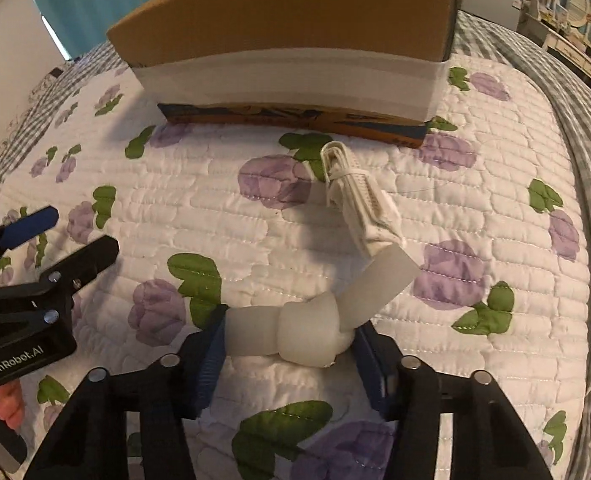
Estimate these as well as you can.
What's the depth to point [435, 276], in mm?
119 millimeters
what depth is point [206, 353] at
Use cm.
7.9 centimeters
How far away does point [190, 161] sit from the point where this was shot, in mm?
176 millimeters
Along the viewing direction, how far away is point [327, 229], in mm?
139 millimeters
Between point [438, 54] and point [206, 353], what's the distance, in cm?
15.5 centimeters
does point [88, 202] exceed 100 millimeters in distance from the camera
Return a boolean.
true
